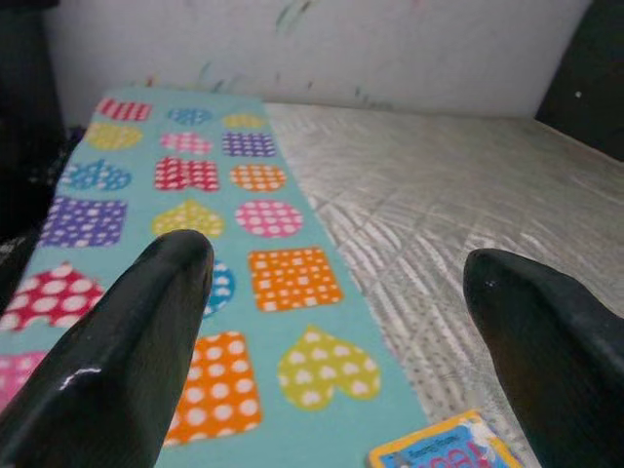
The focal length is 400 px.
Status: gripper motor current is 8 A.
Query: Who's closer to the camera, point (180,290) or point (346,444)? Reply in plain English.
Result: Point (180,290) is closest.
Query: Say whether point (492,442) is located less than 10 inches from the camera that shot this.
Result: No.
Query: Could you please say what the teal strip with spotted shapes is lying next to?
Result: A silvery, textured surface
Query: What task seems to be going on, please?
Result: Possibly reaching for a colourful, orange-edged item
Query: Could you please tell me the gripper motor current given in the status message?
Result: The gripper motor current is 8 A.
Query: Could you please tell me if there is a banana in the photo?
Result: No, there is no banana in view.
